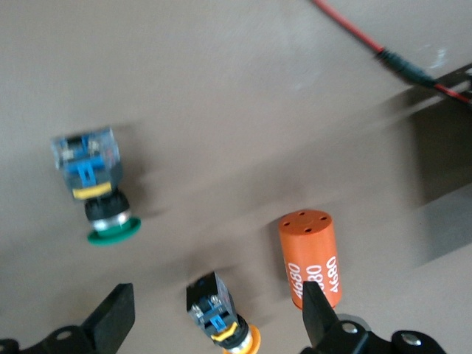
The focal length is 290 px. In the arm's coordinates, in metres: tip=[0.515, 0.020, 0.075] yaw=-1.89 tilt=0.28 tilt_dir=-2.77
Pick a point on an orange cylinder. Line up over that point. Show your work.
Orange cylinder: at (305, 230)
Spot straight below the gripper: (208, 223)
Error right in the picture ≈ 0.076 m
Error up in the picture ≈ 0.001 m
Picture right, in the arm's axes = (cos(yaw), sin(yaw)) = (cos(-1.89), sin(-1.89)) = (-0.314, -0.949)
Picture up, in the arm's axes = (-sin(yaw), cos(yaw)) = (0.949, -0.314)
Move = error right * picture right + error up * picture up = 0.076 * (-0.314, -0.949) + 0.001 * (0.949, -0.314) = (-0.023, -0.072) m
New position = tip + move = (0.515, 0.020) + (-0.023, -0.072) = (0.492, -0.052) m
Distance to move = sqrt((-0.023)^2 + (-0.072)^2) = 0.076 m
Lined up before moving (within 0.02 m)? 0.076 >= 0.02, so no
